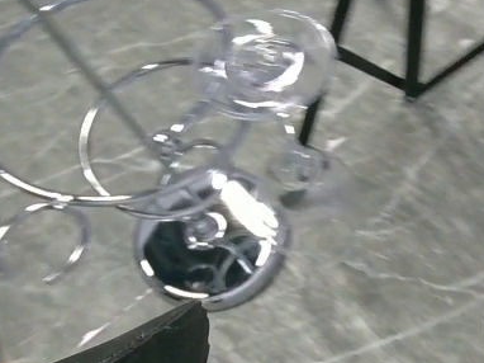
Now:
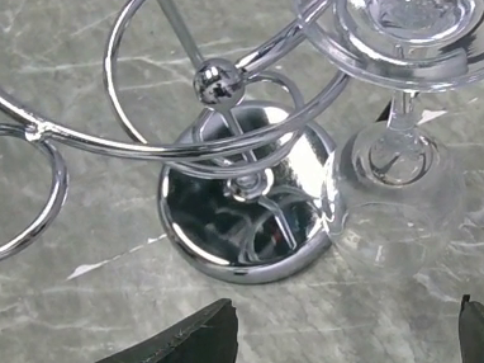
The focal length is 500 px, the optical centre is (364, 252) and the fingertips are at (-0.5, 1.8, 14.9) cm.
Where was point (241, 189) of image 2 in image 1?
[200, 236]
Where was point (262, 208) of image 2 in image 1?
[223, 250]
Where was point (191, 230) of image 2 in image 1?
[171, 279]
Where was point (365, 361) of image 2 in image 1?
[332, 340]
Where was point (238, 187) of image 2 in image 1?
[198, 234]
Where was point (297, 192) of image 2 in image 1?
[249, 234]
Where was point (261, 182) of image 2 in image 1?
[214, 226]
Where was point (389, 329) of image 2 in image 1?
[344, 311]
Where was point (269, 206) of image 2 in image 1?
[227, 246]
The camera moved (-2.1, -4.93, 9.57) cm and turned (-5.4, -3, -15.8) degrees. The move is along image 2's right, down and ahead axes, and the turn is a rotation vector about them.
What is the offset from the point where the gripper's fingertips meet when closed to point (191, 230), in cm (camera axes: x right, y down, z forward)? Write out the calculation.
Match in image 1: (171, 279)
Lens distortion: small
Without the rotation = (171, 279) rotated by (5.4, 3, 15.8) degrees = (206, 183)
Disparity in y = 183 - 230 = -47 px
Pixels from centre = 183 - 252 = -69 px
Depth = (focal length * move down - pixels from centre * move ahead) / disparity = (500 * (-4.93) - (-69) * 9.57) / (-47) = (-2465 - (-660.33)) / (-47) = -1804.67 / (-47) = 38.4 cm
Right of the camera = (x - centre x) * depth / focal length = (191 - 364) * 38.4 / 500 = -13.3 cm
Down from the camera = (y - centre y) * depth / focal length = (230 - 252) * 38.4 / 500 = -1.7 cm
Offset = (right, down, depth) - fingertips = (-13.3, -1.7, 38.4) - (-0.5, 1.8, 14.9) = (-12.8, -3.5, 23.5) cm
Between the fingers? no
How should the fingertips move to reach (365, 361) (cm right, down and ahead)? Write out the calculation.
Match in image 1: (332, 340)
Lens distortion: small
Without the rotation = (332, 340) rotated by (5.4, 3, 15.8) degrees = (342, 284)
Disparity in y = 284 - 361 = -77 px
Pixels from centre = 284 - 252 = 32 px
Depth = (focal length * move down - pixels from centre * move ahead) / disparity = (500 * (-4.93) - 32 * 9.57) / (-77) = (-2465 - 306.24) / (-77) = -2771.24 / (-77) = 36.0 cm
Right of the camera = (x - centre x) * depth / focal length = (365 - 364) * 36.0 / 500 = 0.1 cm
Down from the camera = (y - centre y) * depth / focal length = (361 - 252) * 36.0 / 500 = 7.8 cm
Offset = (right, down, depth) - fingertips = (0.1, 7.8, 36.0) - (-0.5, 1.8, 14.9) = (0.6, 6.0, 21.1) cm
Between the fingers? no
